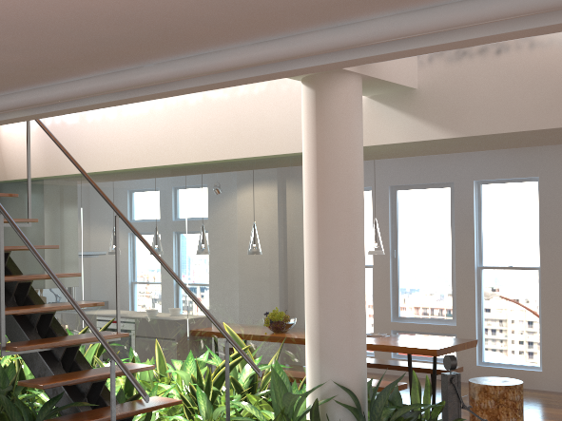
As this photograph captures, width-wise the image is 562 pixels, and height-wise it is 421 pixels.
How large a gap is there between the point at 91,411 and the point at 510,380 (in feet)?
15.4

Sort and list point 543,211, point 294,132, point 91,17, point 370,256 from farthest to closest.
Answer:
point 370,256 → point 543,211 → point 294,132 → point 91,17

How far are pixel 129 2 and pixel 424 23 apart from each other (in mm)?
821

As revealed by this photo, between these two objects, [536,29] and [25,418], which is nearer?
[536,29]

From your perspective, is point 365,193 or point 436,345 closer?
point 436,345

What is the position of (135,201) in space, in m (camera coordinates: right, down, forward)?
(-1.17, -0.07, 6.69)

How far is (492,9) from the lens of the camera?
2304mm

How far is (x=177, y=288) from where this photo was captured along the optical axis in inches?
252

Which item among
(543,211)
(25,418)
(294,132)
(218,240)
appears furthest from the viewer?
(543,211)

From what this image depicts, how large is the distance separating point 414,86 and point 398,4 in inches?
107

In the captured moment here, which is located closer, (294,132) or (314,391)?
(314,391)

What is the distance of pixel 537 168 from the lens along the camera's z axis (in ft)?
31.2

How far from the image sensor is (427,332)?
1024cm

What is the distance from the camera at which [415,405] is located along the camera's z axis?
4.63 m

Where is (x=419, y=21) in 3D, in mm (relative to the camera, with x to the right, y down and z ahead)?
(385, -528, 2421)

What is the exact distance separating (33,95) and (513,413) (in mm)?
5512

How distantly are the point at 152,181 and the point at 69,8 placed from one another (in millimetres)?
4312

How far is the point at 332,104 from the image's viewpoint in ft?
14.8

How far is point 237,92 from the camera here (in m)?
5.91

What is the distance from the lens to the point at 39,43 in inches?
106

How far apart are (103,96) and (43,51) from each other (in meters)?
0.62

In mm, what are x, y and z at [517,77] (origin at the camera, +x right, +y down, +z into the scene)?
(1286, -725, 4769)

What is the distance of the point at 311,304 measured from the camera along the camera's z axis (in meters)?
4.54
